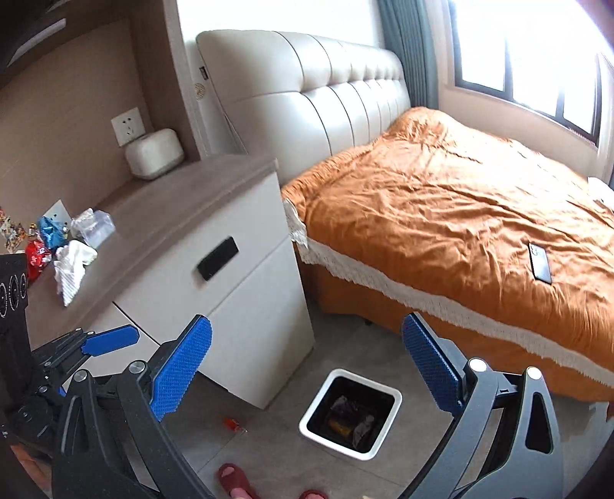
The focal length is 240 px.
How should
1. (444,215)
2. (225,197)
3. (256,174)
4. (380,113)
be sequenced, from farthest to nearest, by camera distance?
(380,113), (444,215), (256,174), (225,197)

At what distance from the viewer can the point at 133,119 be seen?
0.423 m

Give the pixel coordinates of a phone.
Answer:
[540,263]

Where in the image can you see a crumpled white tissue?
[73,265]

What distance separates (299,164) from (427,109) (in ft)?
4.540

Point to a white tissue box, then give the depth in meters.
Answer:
[154, 154], 0.394 meters

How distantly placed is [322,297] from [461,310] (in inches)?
19.17

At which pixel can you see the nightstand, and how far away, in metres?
(173, 230), 0.251 metres

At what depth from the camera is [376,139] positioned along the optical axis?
1.107m

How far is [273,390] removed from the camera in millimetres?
694

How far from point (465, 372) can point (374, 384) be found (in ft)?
1.828

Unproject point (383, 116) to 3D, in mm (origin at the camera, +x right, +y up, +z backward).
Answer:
(441, 771, -1132)

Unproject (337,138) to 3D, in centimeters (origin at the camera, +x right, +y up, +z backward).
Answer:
(12.1, 43.7, -82.8)

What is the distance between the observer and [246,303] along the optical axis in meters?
0.440

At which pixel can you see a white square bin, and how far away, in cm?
[351,415], 65.6 cm

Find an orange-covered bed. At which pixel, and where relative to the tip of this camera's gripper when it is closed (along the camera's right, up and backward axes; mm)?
(461, 215), offset (481, 152, -487)

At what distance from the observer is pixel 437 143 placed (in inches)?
40.92

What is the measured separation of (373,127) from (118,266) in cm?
120.7

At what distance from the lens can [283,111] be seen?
618 mm

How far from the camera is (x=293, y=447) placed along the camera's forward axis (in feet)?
2.033

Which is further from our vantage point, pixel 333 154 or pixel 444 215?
pixel 333 154

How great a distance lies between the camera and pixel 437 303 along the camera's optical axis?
0.550 metres

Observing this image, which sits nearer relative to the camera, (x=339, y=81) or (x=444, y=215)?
(x=444, y=215)
